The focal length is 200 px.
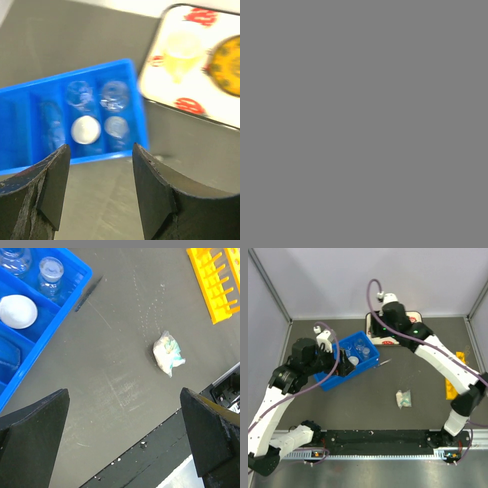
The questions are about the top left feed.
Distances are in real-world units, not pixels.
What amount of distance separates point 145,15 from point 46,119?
1.237 ft

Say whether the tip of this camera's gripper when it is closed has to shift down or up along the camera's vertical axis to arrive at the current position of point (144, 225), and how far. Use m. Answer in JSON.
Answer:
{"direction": "down", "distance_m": 0.037}

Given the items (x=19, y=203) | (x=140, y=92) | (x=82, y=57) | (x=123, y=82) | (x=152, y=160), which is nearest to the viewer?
(x=19, y=203)

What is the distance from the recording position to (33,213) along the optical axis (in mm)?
69

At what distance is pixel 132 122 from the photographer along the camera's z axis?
0.445 meters

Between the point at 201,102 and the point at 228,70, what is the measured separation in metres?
0.095

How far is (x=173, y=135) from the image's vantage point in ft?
1.474

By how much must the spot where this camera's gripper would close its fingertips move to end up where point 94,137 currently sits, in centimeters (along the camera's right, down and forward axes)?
(-4.3, 1.9, 29.5)

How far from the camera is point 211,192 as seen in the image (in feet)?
0.216

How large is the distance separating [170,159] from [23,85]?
1.208 feet

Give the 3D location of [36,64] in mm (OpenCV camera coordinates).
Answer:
(-238, -157, 541)

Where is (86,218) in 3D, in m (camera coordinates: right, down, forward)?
(-0.077, 0.224, 0.436)

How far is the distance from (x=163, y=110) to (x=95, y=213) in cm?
28.2

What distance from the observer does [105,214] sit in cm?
43.3

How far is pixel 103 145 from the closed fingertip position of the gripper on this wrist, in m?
0.280

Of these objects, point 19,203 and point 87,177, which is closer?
point 19,203

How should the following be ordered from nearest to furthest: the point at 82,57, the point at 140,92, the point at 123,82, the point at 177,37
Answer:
1. the point at 177,37
2. the point at 123,82
3. the point at 140,92
4. the point at 82,57

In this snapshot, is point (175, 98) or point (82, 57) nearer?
point (175, 98)

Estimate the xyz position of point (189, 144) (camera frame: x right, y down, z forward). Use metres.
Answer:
(0.153, 0.055, 0.441)

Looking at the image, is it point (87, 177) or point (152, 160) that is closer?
point (152, 160)

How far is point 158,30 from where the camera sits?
506 millimetres

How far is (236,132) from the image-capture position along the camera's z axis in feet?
1.422

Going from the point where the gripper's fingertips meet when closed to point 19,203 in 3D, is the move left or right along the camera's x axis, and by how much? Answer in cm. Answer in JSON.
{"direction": "left", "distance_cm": 1.6}

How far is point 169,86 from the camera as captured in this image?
1.543 ft

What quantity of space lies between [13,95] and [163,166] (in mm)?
465

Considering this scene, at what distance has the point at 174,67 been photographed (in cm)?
40.1

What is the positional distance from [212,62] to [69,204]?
0.466m
